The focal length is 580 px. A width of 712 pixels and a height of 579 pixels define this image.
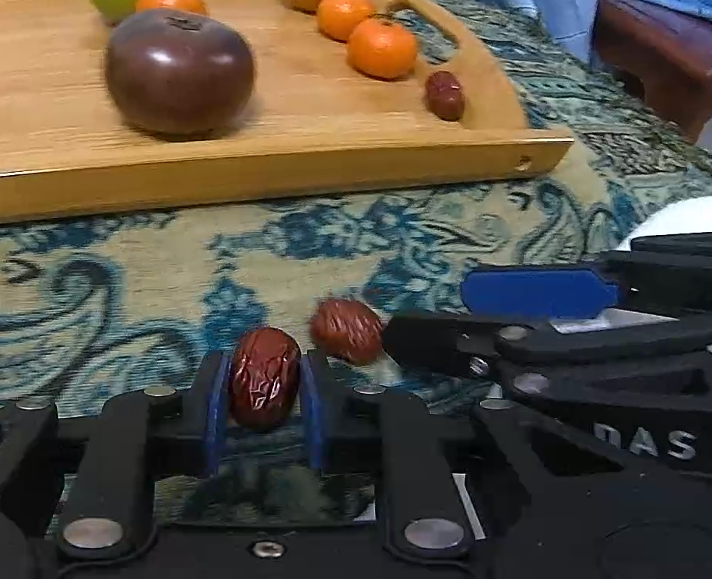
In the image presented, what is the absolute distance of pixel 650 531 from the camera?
0.06m

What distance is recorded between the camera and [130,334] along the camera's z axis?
181mm

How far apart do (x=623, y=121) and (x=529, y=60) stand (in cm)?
9.6

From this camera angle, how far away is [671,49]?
0.60m

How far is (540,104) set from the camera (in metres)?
0.37

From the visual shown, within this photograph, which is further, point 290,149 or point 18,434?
point 290,149

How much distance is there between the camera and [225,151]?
0.675ft

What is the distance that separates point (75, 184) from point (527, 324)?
156 mm

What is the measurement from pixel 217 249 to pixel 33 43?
0.630 ft

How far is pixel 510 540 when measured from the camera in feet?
0.20

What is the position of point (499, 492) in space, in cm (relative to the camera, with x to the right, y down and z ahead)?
(2.2, 3.1, 8.4)

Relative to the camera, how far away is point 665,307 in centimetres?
17.9

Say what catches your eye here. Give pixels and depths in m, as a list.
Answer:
- red date [264, 378]: 0.129 m
- patterned cloth [37, 295]: 0.177 m
- wooden tray [146, 190]: 0.202 m

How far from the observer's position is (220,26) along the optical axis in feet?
0.74

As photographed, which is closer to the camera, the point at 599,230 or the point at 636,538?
the point at 636,538

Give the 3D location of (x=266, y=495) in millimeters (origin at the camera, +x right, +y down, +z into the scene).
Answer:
(-24, 60, 160)

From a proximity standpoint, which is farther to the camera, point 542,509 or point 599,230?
point 599,230

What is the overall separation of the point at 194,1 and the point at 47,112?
0.333 ft
